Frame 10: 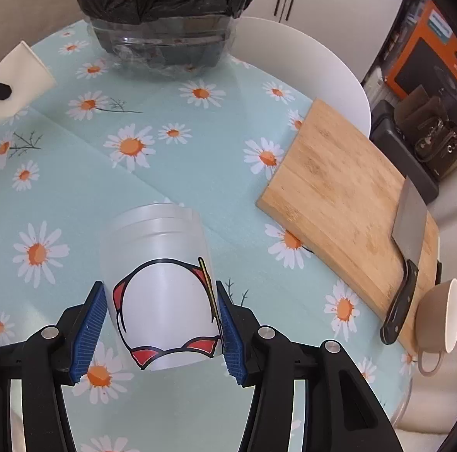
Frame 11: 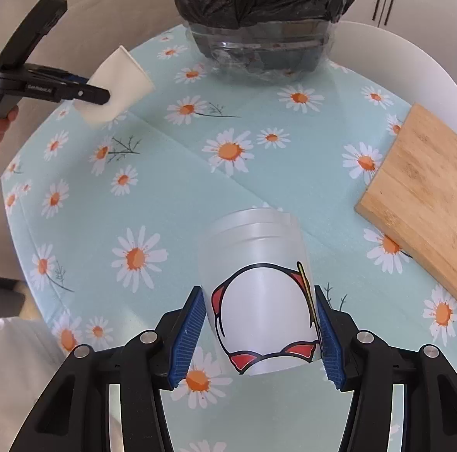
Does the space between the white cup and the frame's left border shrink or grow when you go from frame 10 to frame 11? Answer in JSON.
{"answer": "grow"}
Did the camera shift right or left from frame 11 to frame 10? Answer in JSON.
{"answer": "right"}
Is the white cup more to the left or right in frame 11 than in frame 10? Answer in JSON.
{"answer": "right"}
